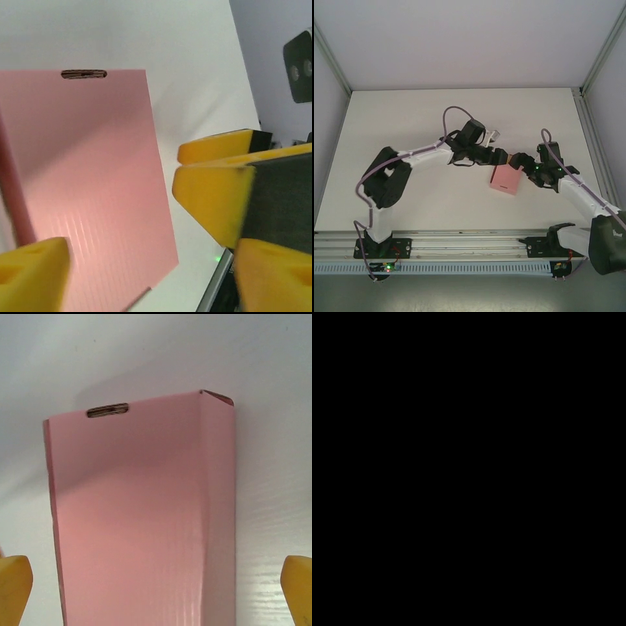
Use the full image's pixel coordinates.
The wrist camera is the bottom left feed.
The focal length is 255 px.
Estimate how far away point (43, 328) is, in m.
0.211
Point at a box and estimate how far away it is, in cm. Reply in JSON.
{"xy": [143, 522], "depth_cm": 11.9}
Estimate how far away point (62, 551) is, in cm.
15.2
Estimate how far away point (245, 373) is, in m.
0.125
